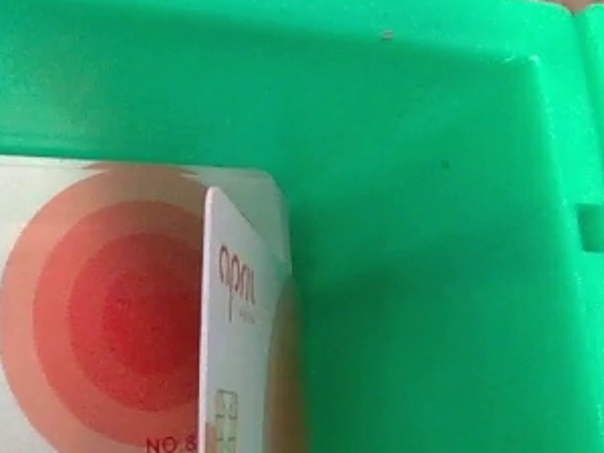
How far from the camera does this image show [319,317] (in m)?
0.162

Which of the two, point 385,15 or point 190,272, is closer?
point 385,15

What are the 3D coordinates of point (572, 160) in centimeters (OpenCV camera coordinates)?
(3.7, -0.9, 11.6)

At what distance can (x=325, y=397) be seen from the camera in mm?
159

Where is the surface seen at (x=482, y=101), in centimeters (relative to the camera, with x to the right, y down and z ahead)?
(2.7, -1.9, 12.4)

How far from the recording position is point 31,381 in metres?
0.124

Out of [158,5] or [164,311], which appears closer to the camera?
[158,5]

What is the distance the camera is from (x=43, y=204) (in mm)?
132

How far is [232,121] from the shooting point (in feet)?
0.420

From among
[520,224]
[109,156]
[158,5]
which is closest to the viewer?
[158,5]

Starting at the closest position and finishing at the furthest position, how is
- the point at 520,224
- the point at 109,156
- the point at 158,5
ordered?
the point at 158,5 → the point at 520,224 → the point at 109,156

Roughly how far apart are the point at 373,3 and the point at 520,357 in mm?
54

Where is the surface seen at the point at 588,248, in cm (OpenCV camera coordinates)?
(3.9, 0.3, 11.5)

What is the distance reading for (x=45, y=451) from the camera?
0.122 metres

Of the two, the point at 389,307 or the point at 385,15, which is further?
the point at 389,307

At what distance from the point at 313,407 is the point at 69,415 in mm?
54

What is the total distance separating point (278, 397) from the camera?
5.66 inches

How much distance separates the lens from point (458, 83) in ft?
0.397

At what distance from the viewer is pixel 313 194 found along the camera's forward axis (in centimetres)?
16.0

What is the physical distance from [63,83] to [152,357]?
0.051m

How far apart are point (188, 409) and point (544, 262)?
64 millimetres

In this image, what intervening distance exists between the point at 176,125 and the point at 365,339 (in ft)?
0.178

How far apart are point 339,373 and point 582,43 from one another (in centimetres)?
7.3
